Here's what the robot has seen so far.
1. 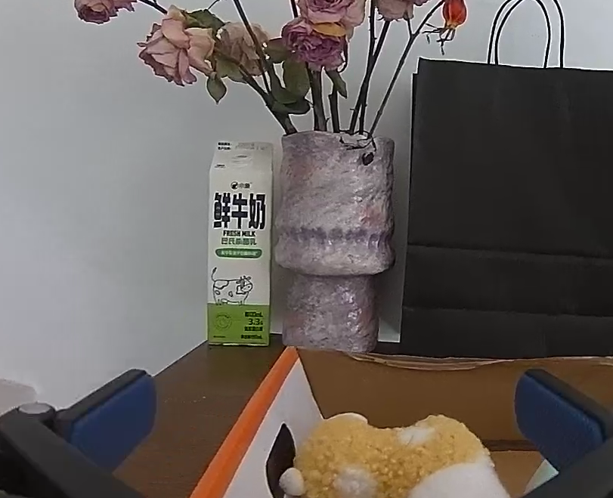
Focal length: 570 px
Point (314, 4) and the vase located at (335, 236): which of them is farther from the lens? the vase located at (335, 236)
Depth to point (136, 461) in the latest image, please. 0.354 metres
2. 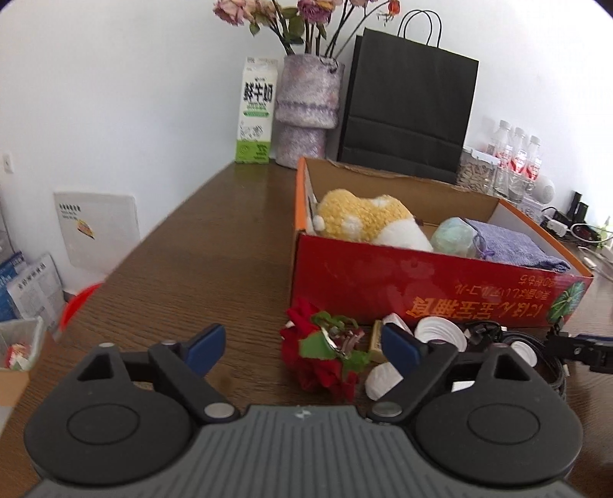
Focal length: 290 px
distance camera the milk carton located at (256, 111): 0.529 metres
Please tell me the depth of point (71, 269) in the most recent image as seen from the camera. 0.922 metres
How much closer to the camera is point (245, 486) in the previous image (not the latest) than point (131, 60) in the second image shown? 0.309 metres
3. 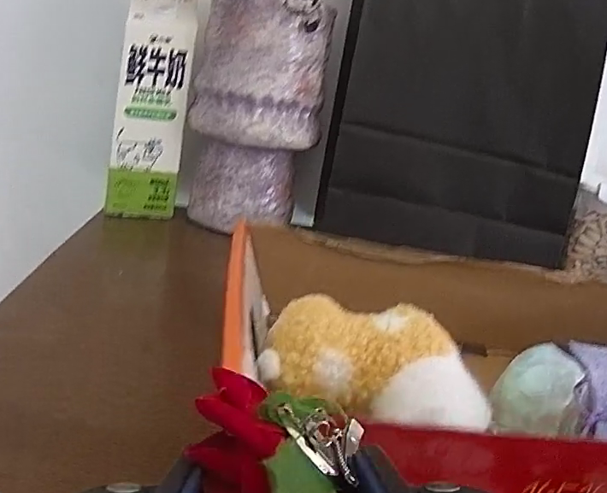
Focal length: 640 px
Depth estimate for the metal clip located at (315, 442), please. 0.129 metres
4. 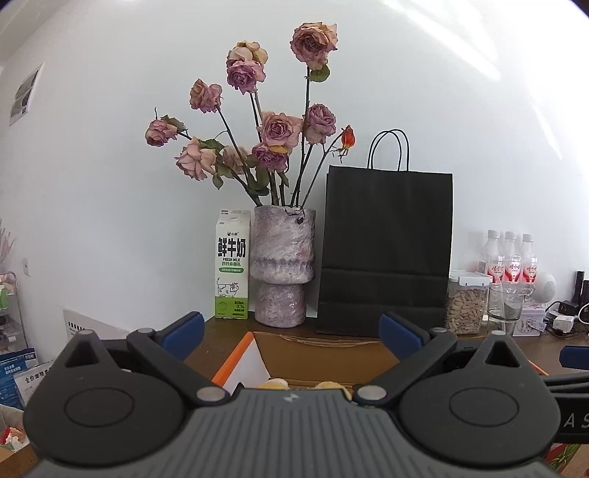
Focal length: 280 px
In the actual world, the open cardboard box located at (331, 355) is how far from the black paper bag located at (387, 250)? 0.255 metres
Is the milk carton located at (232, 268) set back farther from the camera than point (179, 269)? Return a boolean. false
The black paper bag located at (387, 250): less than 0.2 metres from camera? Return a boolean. false
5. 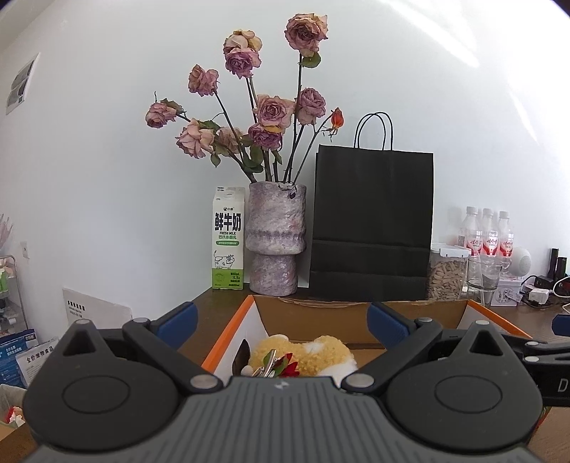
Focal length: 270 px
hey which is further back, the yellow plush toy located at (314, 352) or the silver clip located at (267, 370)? the yellow plush toy
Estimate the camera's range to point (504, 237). 0.530 metres
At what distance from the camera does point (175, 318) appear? 0.112 metres
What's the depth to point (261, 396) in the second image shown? 0.150 metres
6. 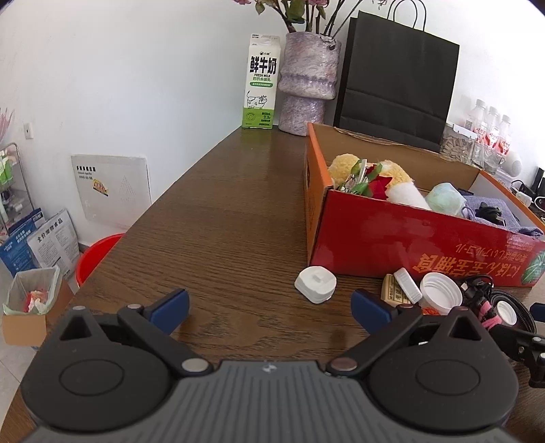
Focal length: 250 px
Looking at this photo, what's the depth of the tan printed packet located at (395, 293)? 0.166 metres
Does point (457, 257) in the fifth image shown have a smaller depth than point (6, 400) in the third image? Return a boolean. false
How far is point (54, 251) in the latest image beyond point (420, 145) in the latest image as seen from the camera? 0.394 metres
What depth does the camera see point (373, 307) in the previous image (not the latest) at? 0.129 metres
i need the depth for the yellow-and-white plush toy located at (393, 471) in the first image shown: 0.264 metres
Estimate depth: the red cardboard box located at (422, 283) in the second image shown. 0.184 metres
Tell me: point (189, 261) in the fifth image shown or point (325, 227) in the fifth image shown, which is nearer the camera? point (325, 227) in the fifth image shown
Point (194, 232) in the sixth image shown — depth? 0.224 metres
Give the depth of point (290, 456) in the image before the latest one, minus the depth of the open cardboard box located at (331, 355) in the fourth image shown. -0.281 metres
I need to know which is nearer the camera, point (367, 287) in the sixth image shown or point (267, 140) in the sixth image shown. point (367, 287) in the sixth image shown
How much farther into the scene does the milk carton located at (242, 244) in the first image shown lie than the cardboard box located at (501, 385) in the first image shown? 0.256 metres
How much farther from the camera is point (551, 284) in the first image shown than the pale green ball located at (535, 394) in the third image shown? 0.243 metres
